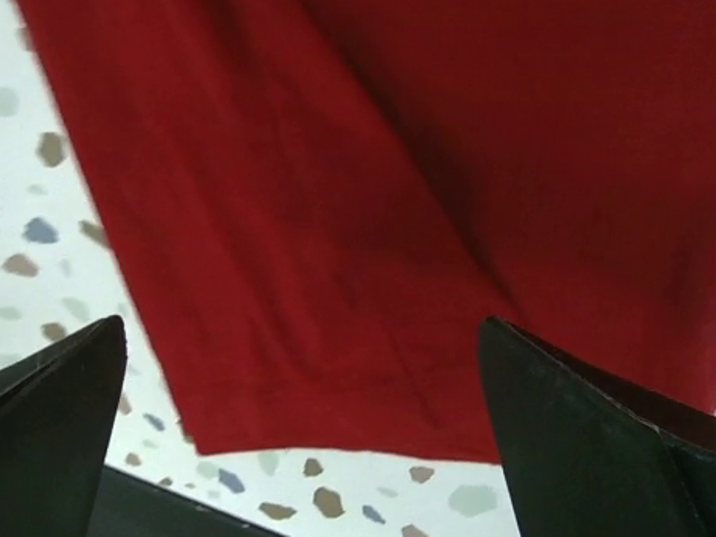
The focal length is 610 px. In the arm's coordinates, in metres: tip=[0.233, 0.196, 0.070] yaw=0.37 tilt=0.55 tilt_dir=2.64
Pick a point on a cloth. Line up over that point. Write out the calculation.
Cloth: at (381, 114)
Spot straight below the gripper: (370, 237)
Error right in the image ≈ 0.002 m
Error up in the image ≈ 0.041 m
Image right, in the arm's axes = (cos(yaw), sin(yaw)) = (cos(0.37), sin(0.37)) = (0.932, 0.362)
Image up, in the arm's axes = (-sin(yaw), cos(yaw)) = (-0.362, 0.932)
Move = error right · image right + error up · image up = 0.002 · (0.932, 0.362) + 0.041 · (-0.362, 0.932) = (-0.013, 0.039) m
New position = tip + move = (0.233, 0.196) + (-0.013, 0.039) = (0.220, 0.235) m
Length of the move = √((-0.013)² + 0.039²) = 0.041 m
Lined up to begin with (within 0.02 m)? 0.041 ≥ 0.02, so no
